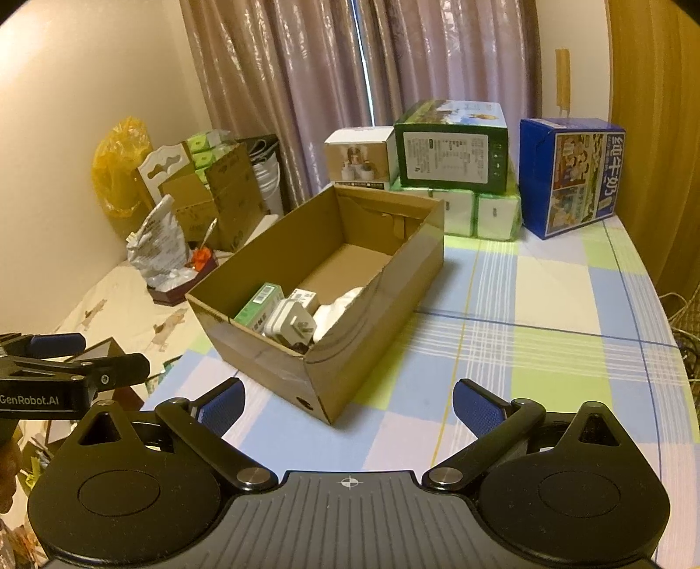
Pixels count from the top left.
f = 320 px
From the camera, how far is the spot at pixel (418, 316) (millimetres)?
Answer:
It's roughly 479 millimetres from the lens.
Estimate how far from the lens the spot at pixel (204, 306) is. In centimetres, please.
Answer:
Roughly 36.0 centimetres from the viewpoint.
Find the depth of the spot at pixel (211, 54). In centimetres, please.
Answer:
I'd estimate 139.8 centimetres.
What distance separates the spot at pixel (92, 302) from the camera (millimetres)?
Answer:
The spot at pixel (92, 302) sits about 1219 millimetres away.
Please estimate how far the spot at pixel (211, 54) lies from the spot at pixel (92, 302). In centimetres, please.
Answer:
Roughly 154.9 centimetres in a straight line.
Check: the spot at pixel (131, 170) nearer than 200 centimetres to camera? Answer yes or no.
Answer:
Yes
